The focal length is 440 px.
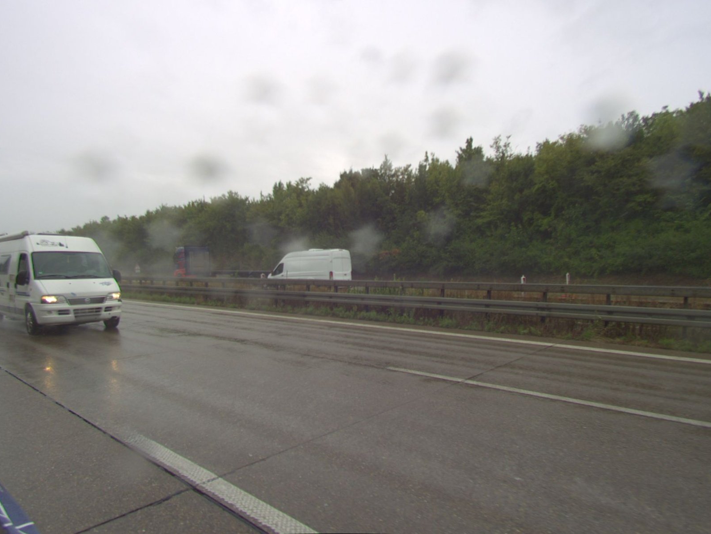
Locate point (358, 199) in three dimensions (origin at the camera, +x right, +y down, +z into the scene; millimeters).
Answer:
(292, -7395, 49794)

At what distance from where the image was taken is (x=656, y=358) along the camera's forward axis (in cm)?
774

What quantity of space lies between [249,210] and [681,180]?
5082 cm

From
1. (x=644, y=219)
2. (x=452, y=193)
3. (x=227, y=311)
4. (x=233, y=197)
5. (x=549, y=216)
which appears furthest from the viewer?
(x=233, y=197)

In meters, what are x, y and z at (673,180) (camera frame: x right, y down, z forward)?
(22.25, -5.95, 31.94)

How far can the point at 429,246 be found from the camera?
137ft

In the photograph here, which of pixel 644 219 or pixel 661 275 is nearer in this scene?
pixel 661 275

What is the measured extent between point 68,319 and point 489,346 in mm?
10992

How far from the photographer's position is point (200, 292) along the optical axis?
760 inches

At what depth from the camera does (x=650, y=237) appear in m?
31.3

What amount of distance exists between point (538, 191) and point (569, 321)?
27725 millimetres

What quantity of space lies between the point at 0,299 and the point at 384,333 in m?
10.4

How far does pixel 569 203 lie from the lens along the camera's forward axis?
3558cm

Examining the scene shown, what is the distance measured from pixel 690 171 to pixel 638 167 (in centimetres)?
345

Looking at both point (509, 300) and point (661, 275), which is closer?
point (509, 300)

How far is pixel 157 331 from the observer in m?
11.2

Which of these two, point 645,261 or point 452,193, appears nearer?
point 645,261

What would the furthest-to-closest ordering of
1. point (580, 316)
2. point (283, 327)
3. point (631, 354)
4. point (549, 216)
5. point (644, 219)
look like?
1. point (549, 216)
2. point (644, 219)
3. point (283, 327)
4. point (580, 316)
5. point (631, 354)

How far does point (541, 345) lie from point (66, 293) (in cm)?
1187

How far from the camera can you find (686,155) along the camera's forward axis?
109 ft

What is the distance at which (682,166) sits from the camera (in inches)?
1330

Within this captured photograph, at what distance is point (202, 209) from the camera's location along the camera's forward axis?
75.8 meters

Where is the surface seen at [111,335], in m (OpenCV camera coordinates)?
(-5.82, 1.59, 10.36)
